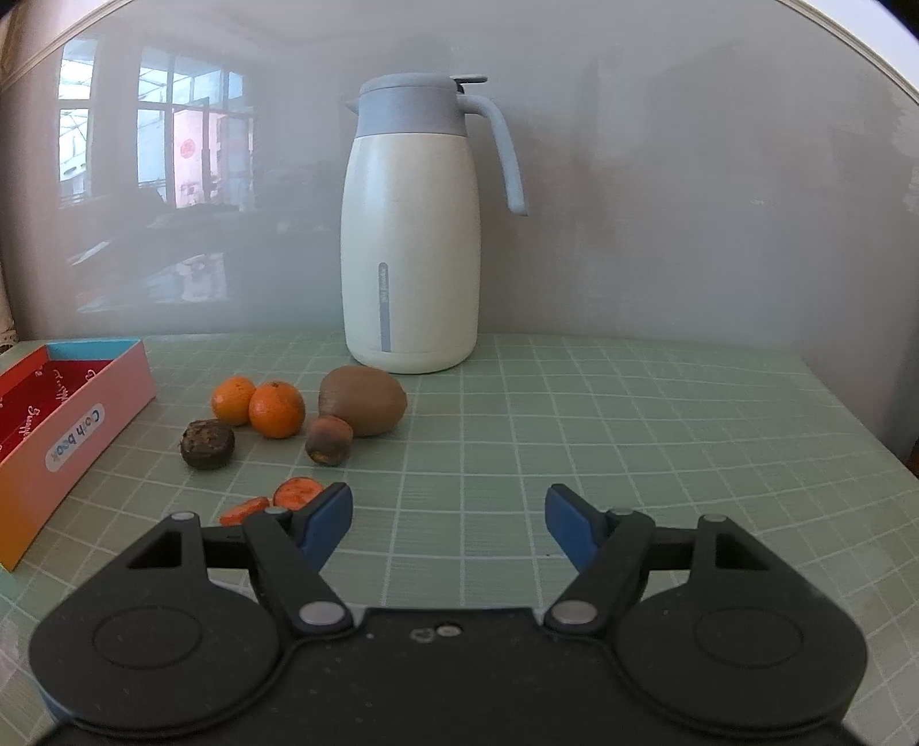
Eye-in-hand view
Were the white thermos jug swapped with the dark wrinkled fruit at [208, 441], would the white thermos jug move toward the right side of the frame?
no
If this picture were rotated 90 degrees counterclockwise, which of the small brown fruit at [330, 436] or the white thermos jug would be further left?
the white thermos jug
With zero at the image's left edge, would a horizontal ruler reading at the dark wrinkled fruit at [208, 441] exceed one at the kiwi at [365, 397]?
no
